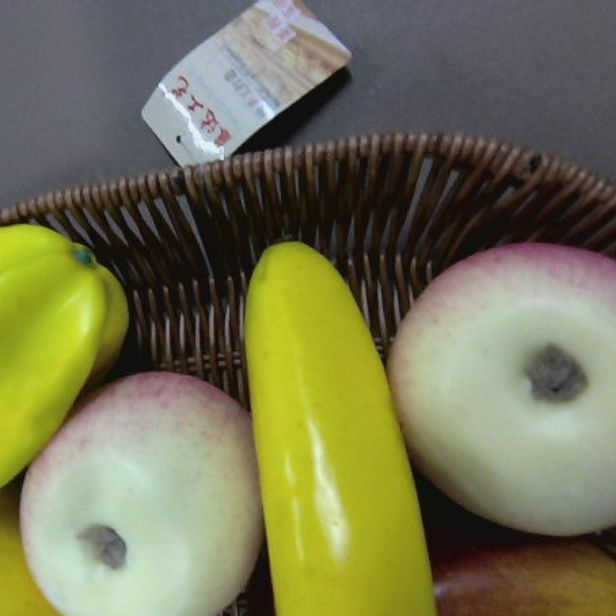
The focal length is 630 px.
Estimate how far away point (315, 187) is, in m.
0.200
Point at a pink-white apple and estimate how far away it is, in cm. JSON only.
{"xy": [520, 362], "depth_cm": 15.3}
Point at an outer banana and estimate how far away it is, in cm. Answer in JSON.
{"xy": [350, 570], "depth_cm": 14.5}
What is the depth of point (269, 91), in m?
0.226
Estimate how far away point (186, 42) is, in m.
0.240
